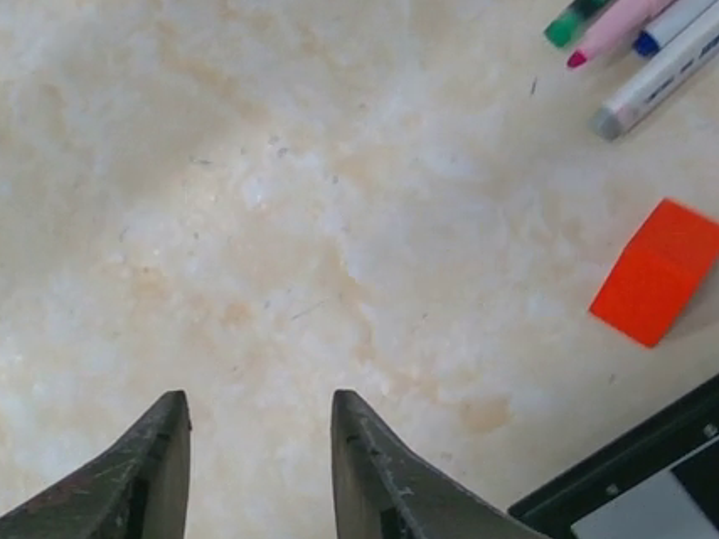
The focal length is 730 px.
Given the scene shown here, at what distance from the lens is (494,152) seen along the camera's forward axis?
291 mm

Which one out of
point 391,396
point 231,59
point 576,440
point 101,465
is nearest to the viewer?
point 101,465

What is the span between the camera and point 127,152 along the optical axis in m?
0.343

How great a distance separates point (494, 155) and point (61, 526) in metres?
0.242

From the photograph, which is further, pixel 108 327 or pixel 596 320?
pixel 108 327

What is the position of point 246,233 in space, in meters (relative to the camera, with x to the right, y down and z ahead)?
(-0.050, -0.016, 0.319)

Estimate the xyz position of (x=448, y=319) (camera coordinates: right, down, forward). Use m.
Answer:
(0.034, 0.020, 0.288)

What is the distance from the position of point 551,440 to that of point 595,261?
67mm

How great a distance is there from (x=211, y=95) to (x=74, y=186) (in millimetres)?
84

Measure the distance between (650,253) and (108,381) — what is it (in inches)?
9.27

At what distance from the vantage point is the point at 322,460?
11.66 inches

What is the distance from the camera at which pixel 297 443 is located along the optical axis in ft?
0.985

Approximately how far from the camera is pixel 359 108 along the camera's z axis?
0.310m

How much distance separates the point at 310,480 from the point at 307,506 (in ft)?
0.035

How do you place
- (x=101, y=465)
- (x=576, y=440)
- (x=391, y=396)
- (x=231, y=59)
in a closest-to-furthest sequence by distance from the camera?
(x=101, y=465), (x=576, y=440), (x=391, y=396), (x=231, y=59)

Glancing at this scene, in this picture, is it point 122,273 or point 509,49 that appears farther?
point 122,273

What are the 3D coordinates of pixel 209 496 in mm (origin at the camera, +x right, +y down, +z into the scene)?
(-66, 99, 308)

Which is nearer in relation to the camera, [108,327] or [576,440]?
[576,440]

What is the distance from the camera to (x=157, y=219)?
33.4 cm

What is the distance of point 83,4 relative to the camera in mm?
363

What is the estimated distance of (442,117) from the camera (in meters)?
0.299

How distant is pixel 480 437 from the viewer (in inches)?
10.98

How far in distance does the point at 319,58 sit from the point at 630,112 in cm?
12.8
